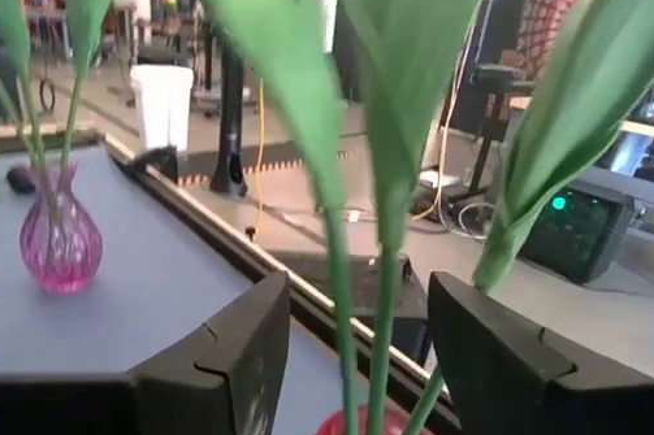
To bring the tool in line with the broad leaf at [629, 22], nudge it right.
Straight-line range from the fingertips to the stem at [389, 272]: 0.8 cm.
